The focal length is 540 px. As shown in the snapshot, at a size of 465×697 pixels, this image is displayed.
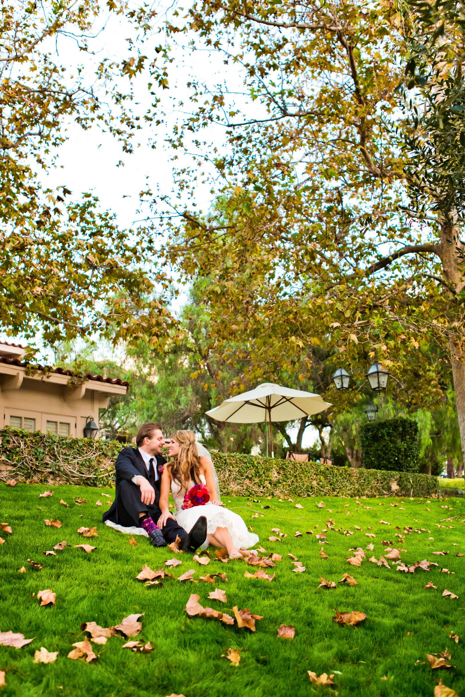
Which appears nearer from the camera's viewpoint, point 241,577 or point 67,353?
point 241,577

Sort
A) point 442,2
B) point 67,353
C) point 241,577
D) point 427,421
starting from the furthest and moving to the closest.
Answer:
point 67,353 > point 427,421 > point 241,577 > point 442,2

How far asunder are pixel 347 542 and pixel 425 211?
197 inches

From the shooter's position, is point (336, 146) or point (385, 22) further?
point (336, 146)

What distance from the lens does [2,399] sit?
1705 centimetres

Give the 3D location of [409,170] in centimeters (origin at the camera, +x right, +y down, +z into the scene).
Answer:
(226, -227, 691)

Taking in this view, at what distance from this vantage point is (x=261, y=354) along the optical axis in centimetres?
1291

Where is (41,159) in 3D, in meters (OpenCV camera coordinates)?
(-4.91, -4.88, 13.97)

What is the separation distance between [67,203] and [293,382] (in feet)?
51.9

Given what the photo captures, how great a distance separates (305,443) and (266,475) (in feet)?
70.0

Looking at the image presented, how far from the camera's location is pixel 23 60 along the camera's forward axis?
13.1 m

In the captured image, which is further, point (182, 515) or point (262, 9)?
point (262, 9)

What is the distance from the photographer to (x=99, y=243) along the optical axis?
11523 mm

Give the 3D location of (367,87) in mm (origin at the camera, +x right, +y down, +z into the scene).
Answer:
(2969, -5748, 11953)

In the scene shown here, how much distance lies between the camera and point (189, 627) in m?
3.78

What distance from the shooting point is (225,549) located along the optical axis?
20.4 feet

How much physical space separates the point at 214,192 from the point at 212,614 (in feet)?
38.9

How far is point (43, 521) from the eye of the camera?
6777 millimetres

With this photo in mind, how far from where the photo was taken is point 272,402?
16469 millimetres

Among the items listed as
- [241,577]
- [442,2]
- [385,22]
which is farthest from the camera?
[385,22]

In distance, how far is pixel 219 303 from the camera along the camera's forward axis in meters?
12.3

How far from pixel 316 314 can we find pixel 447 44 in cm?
633

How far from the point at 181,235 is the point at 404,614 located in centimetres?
1179
